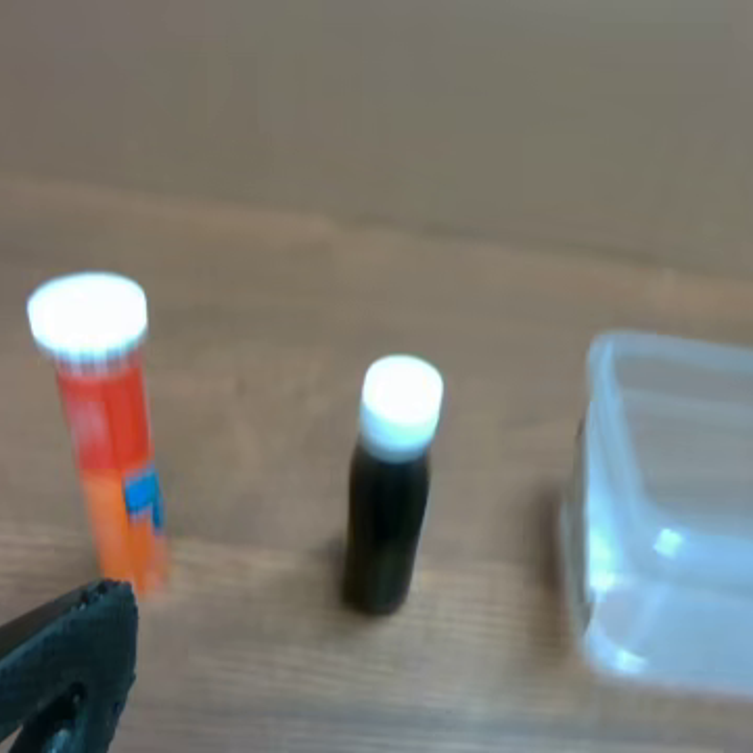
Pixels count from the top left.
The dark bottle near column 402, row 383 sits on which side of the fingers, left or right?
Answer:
Left.
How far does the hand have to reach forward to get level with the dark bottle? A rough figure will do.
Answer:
0.15 meters.
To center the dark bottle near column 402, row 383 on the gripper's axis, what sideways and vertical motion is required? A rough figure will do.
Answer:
Left: 0.02 meters; down: 0.04 meters.
